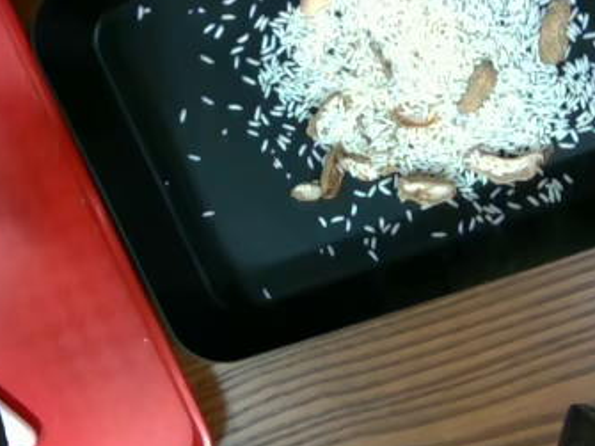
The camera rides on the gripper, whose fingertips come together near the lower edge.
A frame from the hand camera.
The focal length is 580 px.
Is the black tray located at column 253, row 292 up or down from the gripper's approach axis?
Down.
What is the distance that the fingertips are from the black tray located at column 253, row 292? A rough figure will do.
0.21 meters.
